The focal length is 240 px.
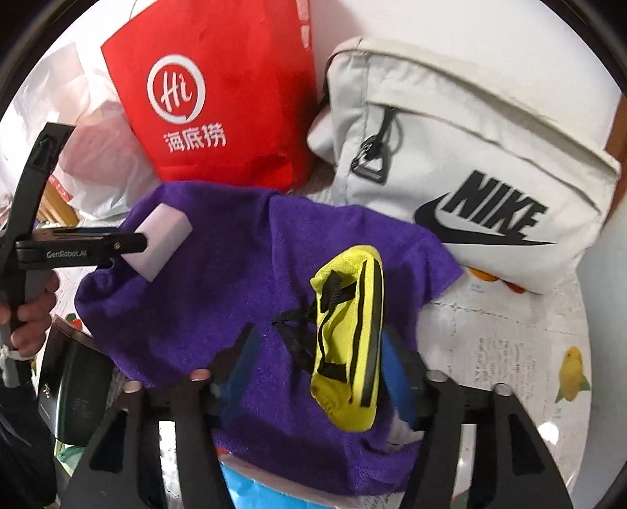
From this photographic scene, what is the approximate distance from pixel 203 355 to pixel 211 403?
12.8 centimetres

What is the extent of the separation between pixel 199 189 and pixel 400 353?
0.266m

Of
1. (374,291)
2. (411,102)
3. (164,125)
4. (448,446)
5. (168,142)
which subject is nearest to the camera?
(448,446)

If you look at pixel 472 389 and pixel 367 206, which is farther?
pixel 367 206

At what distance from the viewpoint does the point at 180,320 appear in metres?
0.192

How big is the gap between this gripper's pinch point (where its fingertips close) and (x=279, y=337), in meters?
0.059

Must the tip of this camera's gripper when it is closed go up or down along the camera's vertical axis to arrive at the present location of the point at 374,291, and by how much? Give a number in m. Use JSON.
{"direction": "up", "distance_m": 0.024}

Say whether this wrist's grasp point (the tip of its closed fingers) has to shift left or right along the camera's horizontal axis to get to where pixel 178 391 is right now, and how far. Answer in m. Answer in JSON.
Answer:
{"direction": "left", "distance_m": 0.049}

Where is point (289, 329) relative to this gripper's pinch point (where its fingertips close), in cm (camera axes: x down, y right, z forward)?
(1.0, -2.3, 4.3)

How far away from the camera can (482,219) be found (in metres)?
0.159

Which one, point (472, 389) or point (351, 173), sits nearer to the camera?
point (472, 389)

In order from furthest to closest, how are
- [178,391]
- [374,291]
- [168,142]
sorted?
[168,142]
[374,291]
[178,391]

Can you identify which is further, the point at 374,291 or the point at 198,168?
the point at 198,168

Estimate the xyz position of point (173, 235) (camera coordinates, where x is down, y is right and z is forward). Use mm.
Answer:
(-33, -157, 225)

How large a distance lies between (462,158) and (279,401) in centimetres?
22.1

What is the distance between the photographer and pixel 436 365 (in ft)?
0.538

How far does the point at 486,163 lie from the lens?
0.136 meters

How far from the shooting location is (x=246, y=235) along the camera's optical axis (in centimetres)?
22.9

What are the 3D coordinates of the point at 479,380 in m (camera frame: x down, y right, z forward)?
(0.095, 0.133, 0.151)

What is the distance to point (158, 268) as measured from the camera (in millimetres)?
216

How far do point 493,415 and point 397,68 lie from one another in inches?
8.41

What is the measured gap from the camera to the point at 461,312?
0.613 feet

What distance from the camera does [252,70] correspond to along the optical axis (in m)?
0.150

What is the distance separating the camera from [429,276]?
176 millimetres

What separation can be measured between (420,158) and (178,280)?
0.247 meters

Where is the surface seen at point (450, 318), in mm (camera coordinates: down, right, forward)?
(45, 115, 185)

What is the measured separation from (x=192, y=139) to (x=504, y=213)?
0.317 meters
